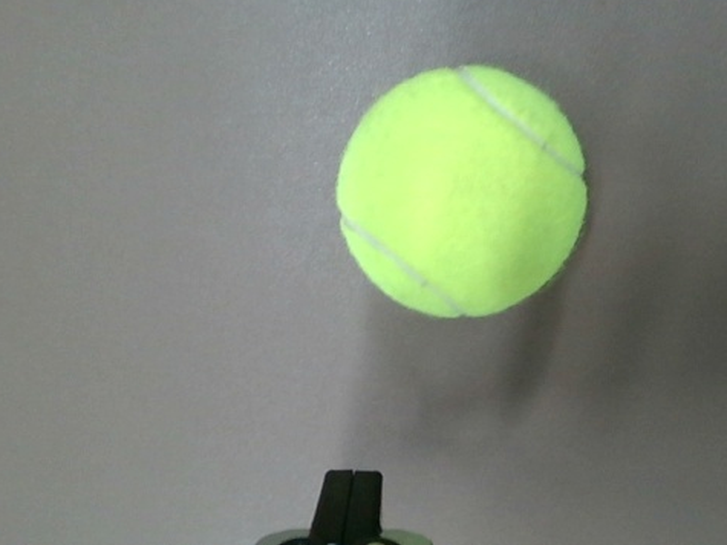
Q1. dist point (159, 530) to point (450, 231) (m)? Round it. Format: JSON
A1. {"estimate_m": 0.17}

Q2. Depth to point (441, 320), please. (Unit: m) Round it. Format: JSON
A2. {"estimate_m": 0.19}

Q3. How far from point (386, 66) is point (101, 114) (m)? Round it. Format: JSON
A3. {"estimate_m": 0.10}

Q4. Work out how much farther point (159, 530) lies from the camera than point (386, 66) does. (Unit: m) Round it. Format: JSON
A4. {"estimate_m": 0.05}

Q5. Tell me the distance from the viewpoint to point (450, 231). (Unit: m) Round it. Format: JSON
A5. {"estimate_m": 0.13}

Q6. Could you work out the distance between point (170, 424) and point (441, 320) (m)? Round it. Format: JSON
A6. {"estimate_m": 0.11}

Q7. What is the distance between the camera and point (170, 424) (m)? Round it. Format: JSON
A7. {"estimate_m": 0.22}

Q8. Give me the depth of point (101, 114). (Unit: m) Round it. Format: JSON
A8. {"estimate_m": 0.20}

